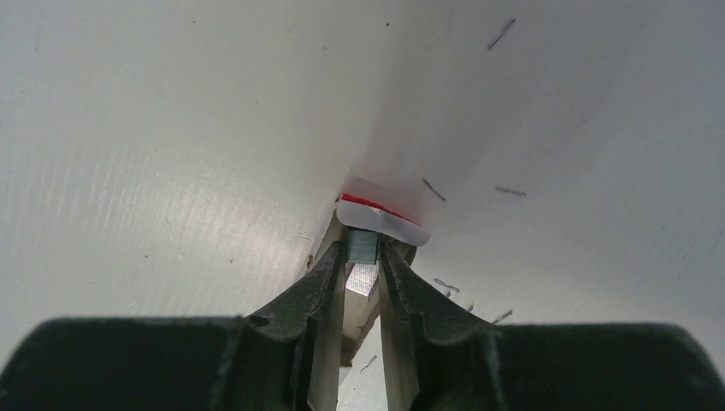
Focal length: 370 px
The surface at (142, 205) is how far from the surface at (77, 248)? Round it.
0.04 meters

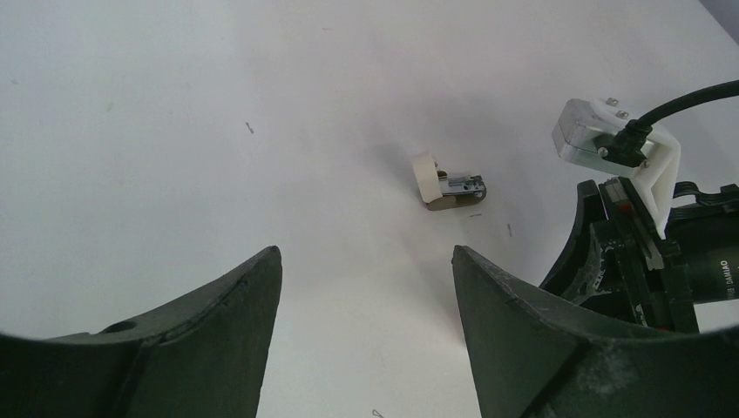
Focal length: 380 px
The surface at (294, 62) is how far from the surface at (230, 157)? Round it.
0.12 meters

